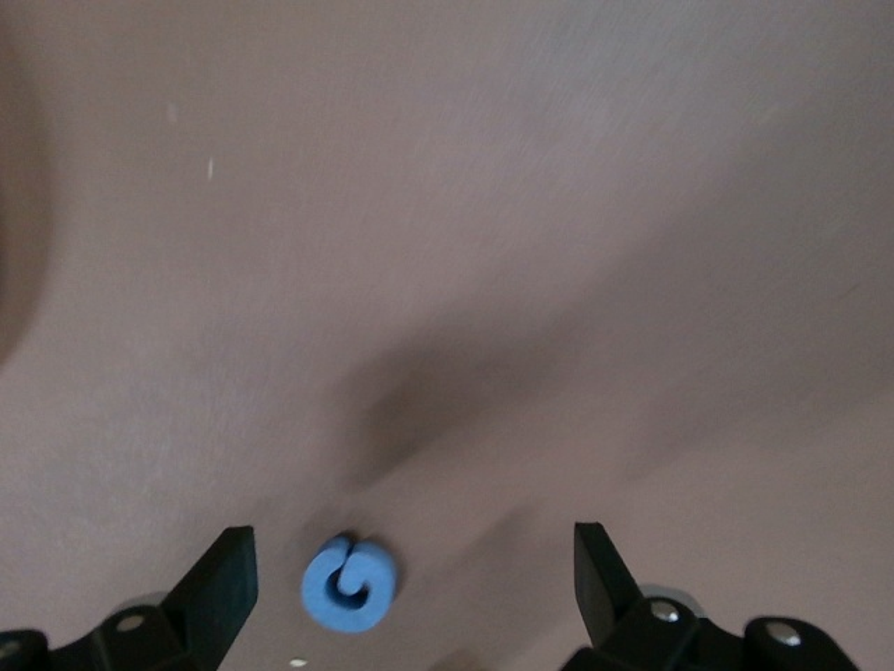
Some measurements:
The true width of the blue letter is 3.1 centimeters.
The blue letter appears at a camera distance of 18.3 centimeters.
